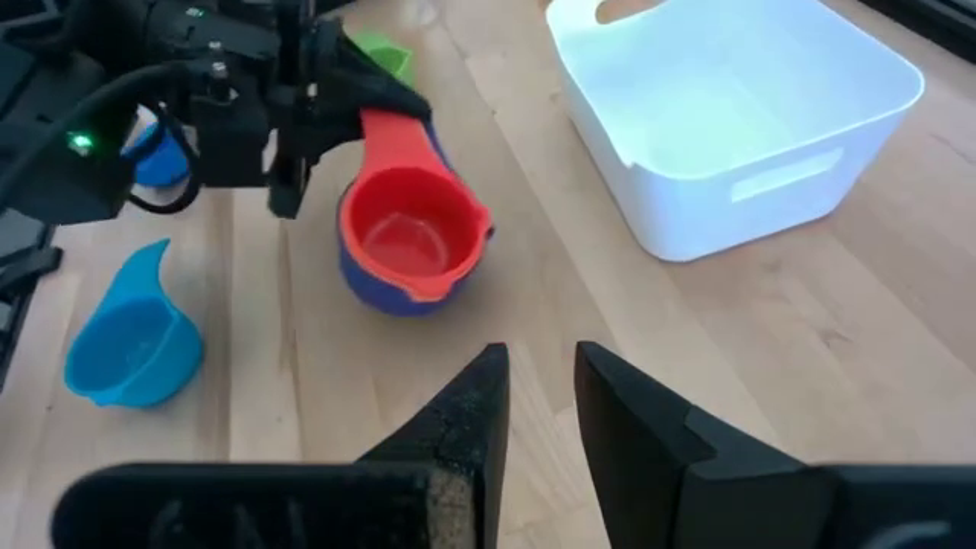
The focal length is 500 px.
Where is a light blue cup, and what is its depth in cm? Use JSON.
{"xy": [136, 343], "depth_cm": 32.9}
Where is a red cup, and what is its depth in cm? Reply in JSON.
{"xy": [406, 229], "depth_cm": 28.6}
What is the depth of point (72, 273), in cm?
41.2
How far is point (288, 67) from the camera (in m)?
0.272
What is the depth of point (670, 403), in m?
0.074
